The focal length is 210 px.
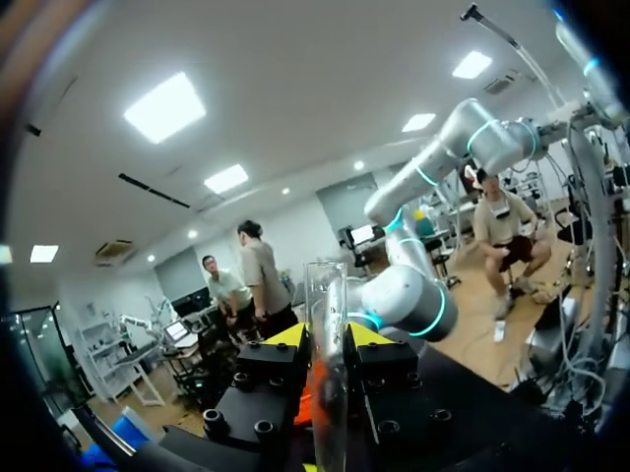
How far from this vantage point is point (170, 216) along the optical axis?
288.9cm

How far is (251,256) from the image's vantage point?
1635 millimetres

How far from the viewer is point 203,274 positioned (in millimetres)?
4786

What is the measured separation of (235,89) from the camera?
1300mm

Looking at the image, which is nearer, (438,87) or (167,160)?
(167,160)

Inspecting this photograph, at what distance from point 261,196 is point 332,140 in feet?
5.983

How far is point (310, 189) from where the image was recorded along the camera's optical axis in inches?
199.78

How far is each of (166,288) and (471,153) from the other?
6437mm

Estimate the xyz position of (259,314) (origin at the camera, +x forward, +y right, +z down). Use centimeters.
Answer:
(155.3, -52.8, 54.4)

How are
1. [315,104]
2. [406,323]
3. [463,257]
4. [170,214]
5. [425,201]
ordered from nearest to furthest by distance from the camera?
1. [406,323]
2. [315,104]
3. [170,214]
4. [463,257]
5. [425,201]

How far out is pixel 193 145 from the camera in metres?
1.695

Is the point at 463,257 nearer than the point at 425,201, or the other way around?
the point at 463,257

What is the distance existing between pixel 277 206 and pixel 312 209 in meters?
0.922

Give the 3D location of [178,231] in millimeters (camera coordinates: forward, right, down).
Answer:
(3482, -2980, -299)

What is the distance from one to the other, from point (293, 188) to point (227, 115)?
114.08 inches

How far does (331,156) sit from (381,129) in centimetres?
110.8

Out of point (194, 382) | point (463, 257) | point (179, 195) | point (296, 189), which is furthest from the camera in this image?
point (296, 189)

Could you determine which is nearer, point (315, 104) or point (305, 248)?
point (315, 104)

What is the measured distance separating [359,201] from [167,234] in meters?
4.828

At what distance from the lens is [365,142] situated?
3623 mm

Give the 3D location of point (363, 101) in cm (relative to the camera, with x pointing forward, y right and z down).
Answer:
(224.8, 50.2, -190.8)

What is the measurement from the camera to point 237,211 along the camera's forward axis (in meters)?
4.246

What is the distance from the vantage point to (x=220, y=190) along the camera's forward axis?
3012 millimetres
